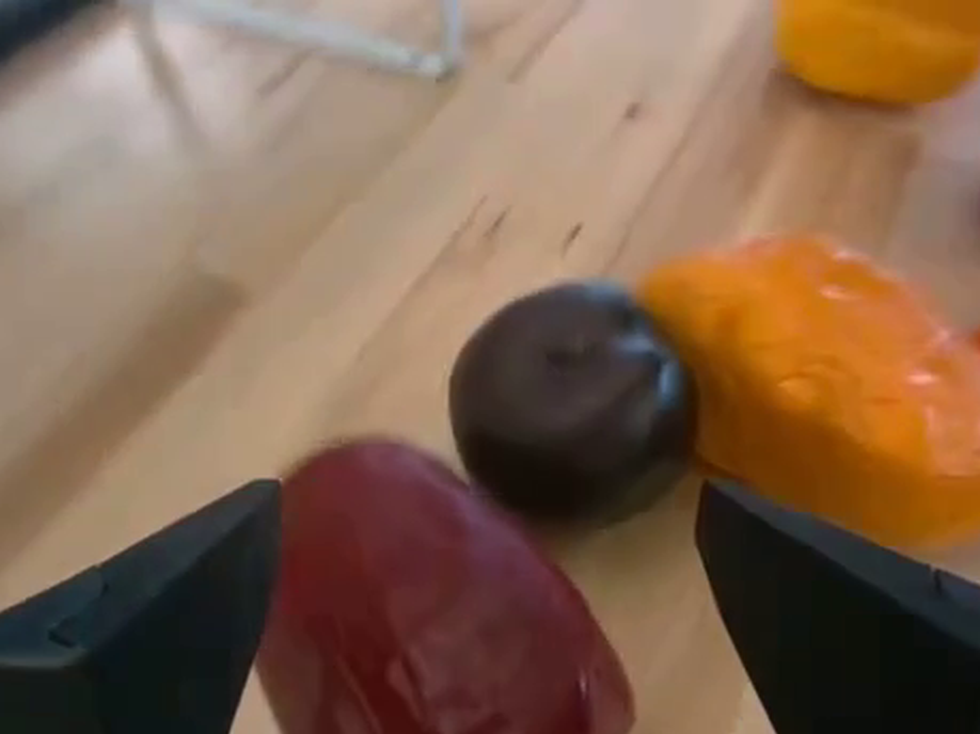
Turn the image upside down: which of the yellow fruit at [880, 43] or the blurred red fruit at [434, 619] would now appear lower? the yellow fruit
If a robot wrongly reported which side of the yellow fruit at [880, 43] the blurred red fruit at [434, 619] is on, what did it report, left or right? right
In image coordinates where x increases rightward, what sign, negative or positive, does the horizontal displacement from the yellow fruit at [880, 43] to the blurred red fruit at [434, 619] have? negative
